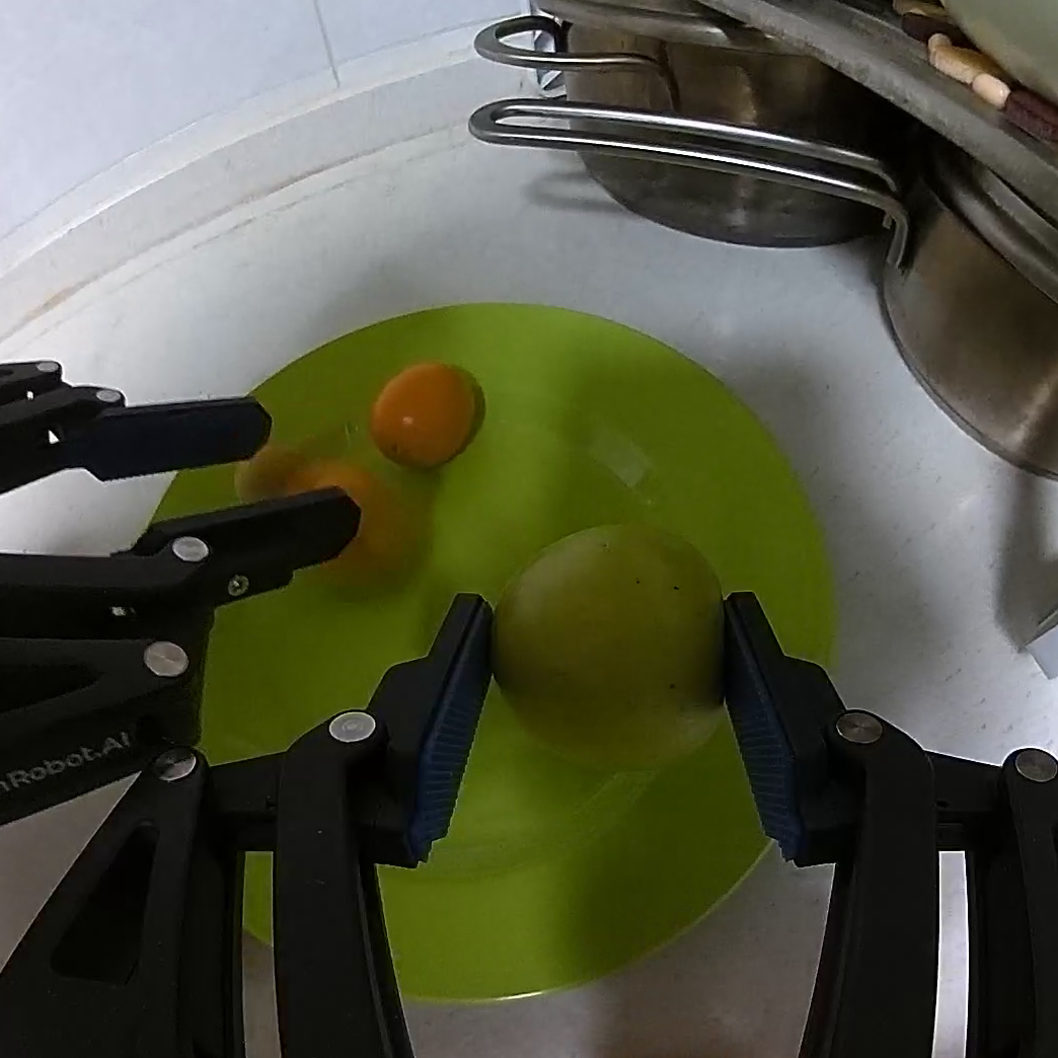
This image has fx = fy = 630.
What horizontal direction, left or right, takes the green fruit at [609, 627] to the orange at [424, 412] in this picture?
left
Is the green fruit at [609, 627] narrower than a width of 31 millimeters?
no
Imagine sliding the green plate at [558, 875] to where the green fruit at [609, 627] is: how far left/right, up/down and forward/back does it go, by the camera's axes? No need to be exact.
12 millimeters right / 75 millimeters up / 25 millimeters back
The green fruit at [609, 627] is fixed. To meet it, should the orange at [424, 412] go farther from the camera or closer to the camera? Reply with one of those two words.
closer
